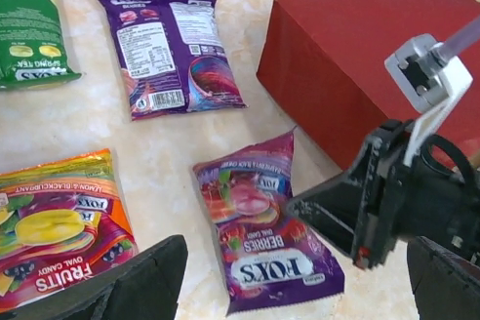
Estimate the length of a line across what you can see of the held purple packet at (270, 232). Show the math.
Physical size ≈ 16.5 cm
Edges: (249, 146), (288, 304)
Size in the image = sqrt((288 - 249)^2 + (304 - 146)^2) = 163 px
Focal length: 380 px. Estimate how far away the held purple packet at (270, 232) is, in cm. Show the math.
Depth = focal length * physical size / size in the image = 380 * 16.5 / 163 = 38.5 cm
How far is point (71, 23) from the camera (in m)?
0.41
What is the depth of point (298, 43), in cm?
40.9
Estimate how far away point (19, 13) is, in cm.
35.9
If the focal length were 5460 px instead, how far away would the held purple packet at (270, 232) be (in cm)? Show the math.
Depth = focal length * physical size / size in the image = 5460 * 16.5 / 163 = 552.7 cm
